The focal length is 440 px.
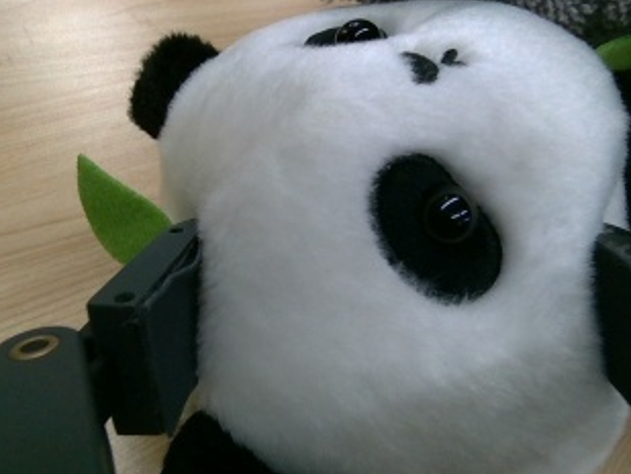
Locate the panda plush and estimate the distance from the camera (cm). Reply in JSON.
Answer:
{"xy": [401, 276], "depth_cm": 7.7}

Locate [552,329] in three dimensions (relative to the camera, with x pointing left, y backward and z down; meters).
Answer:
(-0.042, -0.076, 0.017)

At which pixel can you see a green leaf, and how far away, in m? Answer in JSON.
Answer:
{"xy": [115, 211], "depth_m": 0.121}

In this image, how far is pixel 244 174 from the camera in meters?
0.085

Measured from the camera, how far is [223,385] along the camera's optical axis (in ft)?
0.278

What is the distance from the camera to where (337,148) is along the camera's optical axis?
8.8cm

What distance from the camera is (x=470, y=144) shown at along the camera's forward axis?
0.076 meters

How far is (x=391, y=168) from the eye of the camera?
0.255 feet

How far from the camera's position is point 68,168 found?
0.561ft

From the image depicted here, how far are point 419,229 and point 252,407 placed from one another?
44 mm

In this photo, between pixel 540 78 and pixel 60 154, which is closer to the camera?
pixel 540 78

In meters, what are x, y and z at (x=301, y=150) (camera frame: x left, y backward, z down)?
(0.003, -0.091, -0.018)

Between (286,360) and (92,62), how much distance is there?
0.190 metres

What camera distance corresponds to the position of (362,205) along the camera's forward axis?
78 millimetres

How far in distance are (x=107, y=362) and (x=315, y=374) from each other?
33 millimetres

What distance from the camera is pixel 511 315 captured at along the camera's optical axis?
0.248 ft

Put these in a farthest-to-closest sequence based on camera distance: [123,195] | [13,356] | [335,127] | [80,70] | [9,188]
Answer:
1. [80,70]
2. [9,188]
3. [123,195]
4. [335,127]
5. [13,356]

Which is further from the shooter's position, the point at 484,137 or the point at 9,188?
the point at 9,188
